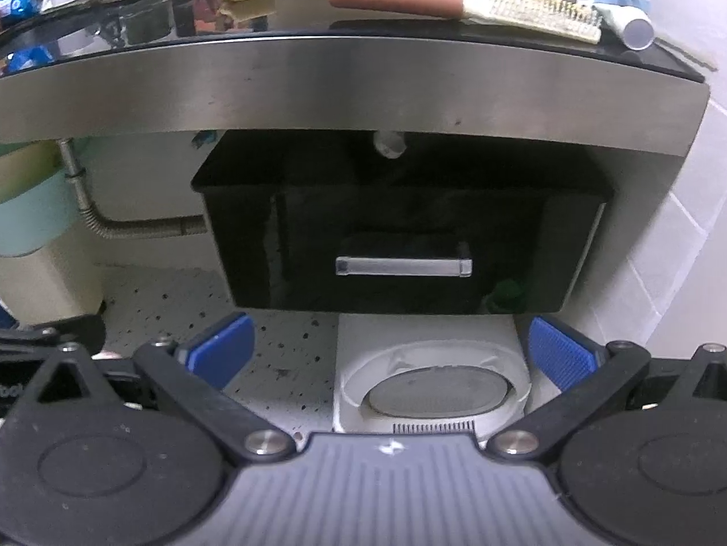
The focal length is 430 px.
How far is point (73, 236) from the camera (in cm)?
78.9
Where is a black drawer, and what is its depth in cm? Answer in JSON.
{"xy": [405, 237], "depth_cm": 46.7}
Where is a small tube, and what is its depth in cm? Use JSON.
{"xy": [628, 24], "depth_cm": 28.5}
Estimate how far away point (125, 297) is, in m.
1.02
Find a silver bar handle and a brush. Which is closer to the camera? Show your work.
Silver bar handle: pixel (403, 265), depth ≈ 45.6 cm
Brush: pixel (471, 10), depth ≈ 28.8 cm
Depths: 28.8 < 45.6
Answer: brush
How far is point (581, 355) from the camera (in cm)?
9.6
